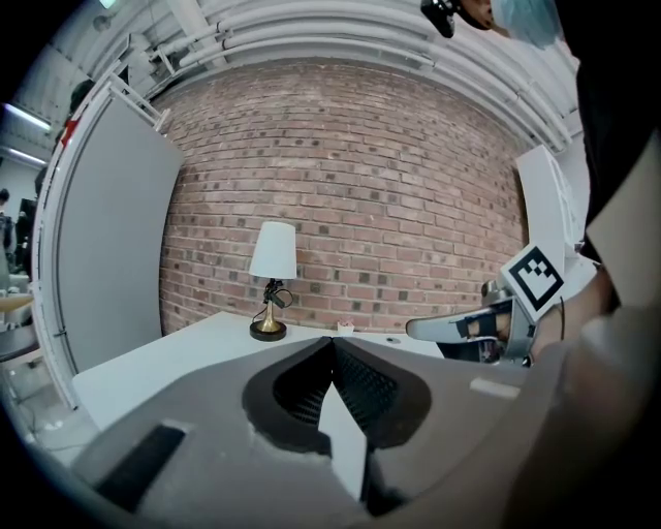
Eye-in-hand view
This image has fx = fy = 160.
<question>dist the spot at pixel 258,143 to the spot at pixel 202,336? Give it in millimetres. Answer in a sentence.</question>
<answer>The spot at pixel 258,143 and the spot at pixel 202,336 are 854 mm apart.</answer>
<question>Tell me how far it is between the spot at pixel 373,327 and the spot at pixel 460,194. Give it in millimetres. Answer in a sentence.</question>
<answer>From the spot at pixel 373,327 to the spot at pixel 460,194 it is 792 mm.</answer>
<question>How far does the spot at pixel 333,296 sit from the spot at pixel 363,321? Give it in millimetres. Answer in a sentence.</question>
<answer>The 3D distance between the spot at pixel 363,321 and the spot at pixel 333,296 comes to 167 mm.</answer>
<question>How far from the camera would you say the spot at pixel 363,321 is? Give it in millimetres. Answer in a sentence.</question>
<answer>From the look of it, the spot at pixel 363,321 is 616 mm from the camera.</answer>
